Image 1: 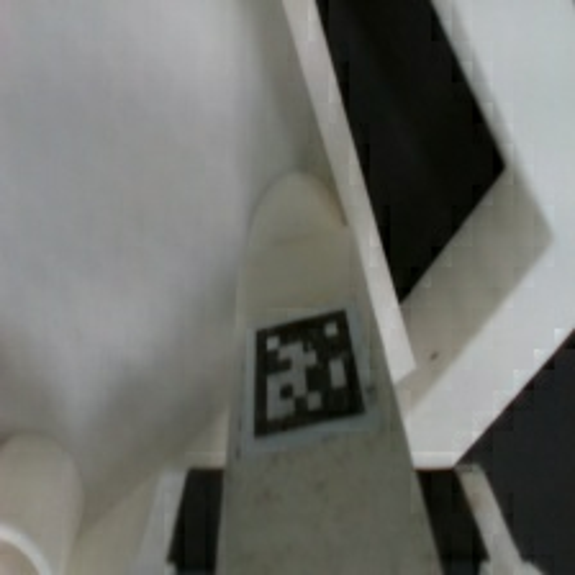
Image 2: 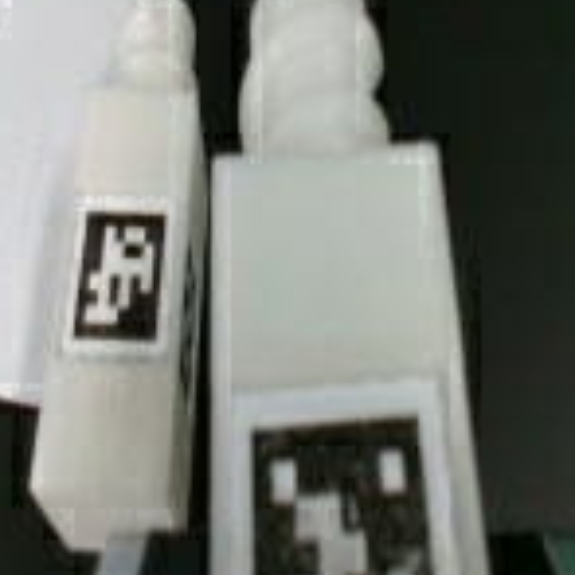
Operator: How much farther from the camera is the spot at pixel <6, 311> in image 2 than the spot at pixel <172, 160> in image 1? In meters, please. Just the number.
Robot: 0.048
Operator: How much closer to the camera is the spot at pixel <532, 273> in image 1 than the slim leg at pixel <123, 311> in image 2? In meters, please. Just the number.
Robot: 0.036
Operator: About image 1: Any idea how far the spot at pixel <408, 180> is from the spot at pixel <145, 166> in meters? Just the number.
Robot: 0.087
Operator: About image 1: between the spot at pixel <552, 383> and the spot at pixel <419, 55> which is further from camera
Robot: spot at pixel <552, 383>
